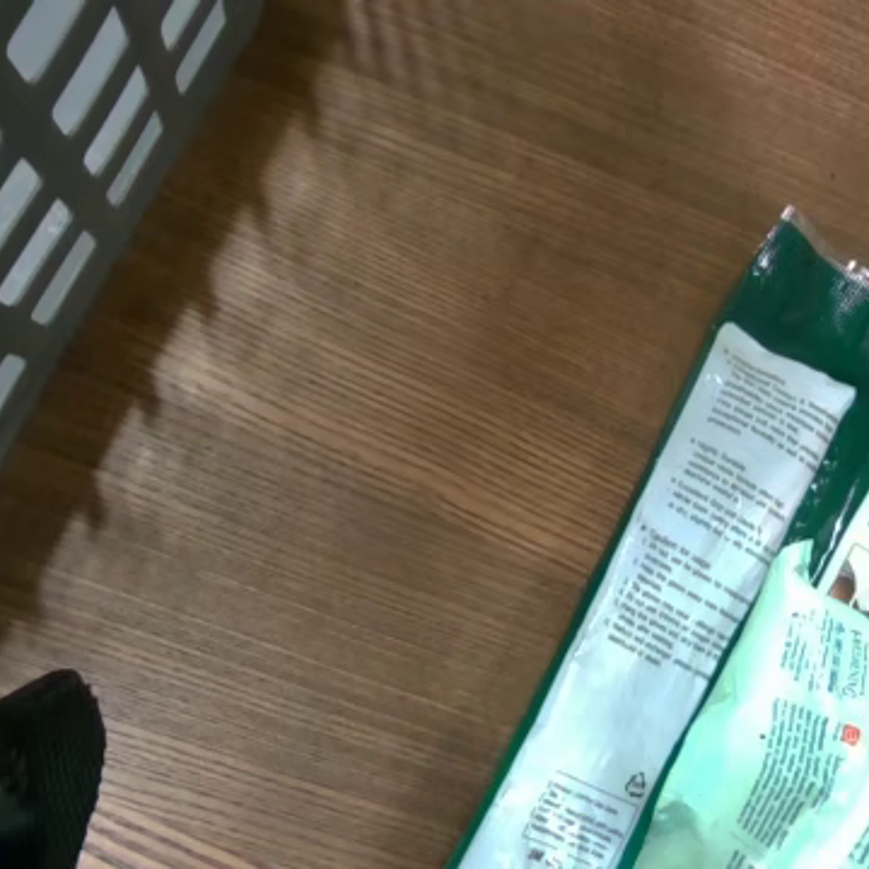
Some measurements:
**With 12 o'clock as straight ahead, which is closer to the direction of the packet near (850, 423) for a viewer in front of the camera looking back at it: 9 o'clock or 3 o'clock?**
9 o'clock

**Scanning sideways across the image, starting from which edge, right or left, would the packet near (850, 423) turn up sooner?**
right

